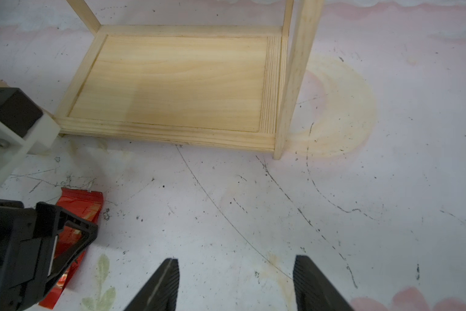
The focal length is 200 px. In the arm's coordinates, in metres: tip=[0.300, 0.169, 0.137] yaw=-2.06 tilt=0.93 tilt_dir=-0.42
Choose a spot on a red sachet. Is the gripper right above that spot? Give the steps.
Red sachet: at (83, 202)
Spot straight below the gripper: (245, 265)
Error right in the image: about -0.183 m
Error up in the image: about 0.056 m
Image right, in the arm's axes = (cos(yaw), sin(yaw)) = (cos(-2.06), sin(-2.06)) = (-0.470, -0.883)
Image up, in the arm's axes = (-sin(yaw), cos(yaw)) = (0.883, -0.470)
Move = error right * image right + error up * image up = -0.183 * (-0.470, -0.883) + 0.056 * (0.883, -0.470) = (0.135, 0.135) m
Goal = tip + move = (0.300, 0.169) + (0.135, 0.135) = (0.435, 0.304) m
Length of the move = sqrt(0.135^2 + 0.135^2) = 0.191 m
Lined up (within 0.02 m)? 0.191 >= 0.02, so no
